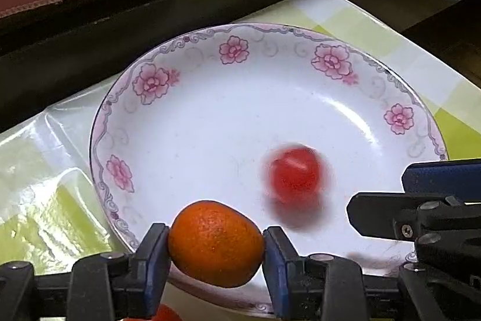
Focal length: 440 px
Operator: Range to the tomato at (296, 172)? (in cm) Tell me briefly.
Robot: The distance between the lens and the tomato at (296, 172) is 20 centimetres.
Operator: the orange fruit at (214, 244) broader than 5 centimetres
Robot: No.
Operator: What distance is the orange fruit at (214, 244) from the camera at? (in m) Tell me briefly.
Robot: The estimated depth of the orange fruit at (214, 244) from the camera is 0.13 metres.
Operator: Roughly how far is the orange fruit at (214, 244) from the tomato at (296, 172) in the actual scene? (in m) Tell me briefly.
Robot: The distance from the orange fruit at (214, 244) to the tomato at (296, 172) is 0.08 metres.
